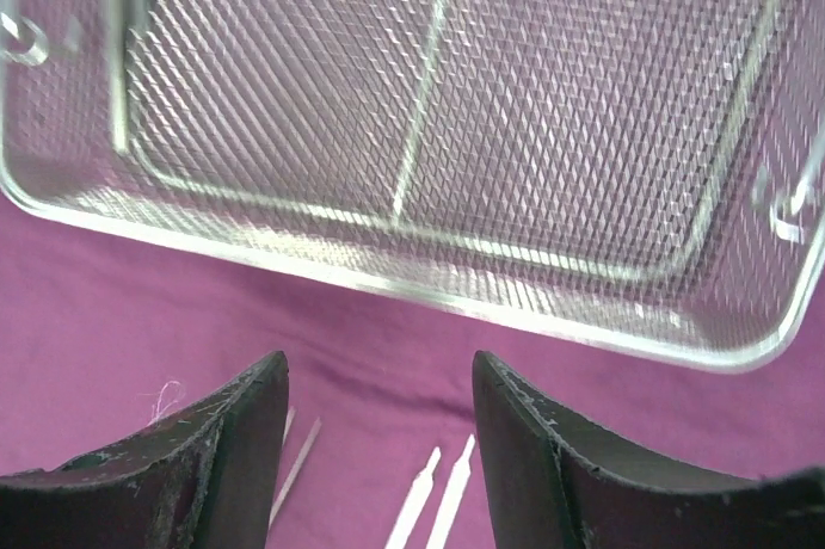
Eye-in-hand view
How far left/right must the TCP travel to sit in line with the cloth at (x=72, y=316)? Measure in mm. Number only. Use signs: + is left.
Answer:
194
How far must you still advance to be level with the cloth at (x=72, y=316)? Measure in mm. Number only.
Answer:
111
